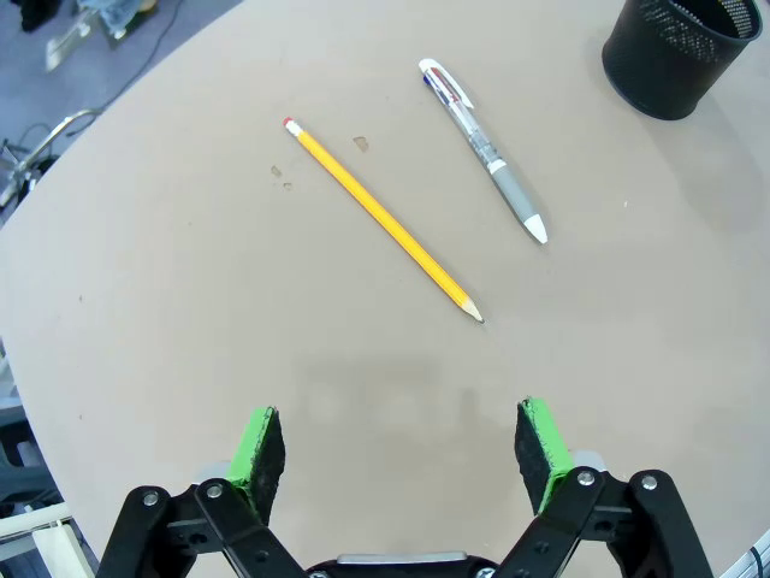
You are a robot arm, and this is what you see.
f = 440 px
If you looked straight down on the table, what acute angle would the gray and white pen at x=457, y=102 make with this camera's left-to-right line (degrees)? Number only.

63

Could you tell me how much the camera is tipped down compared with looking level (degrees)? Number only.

79

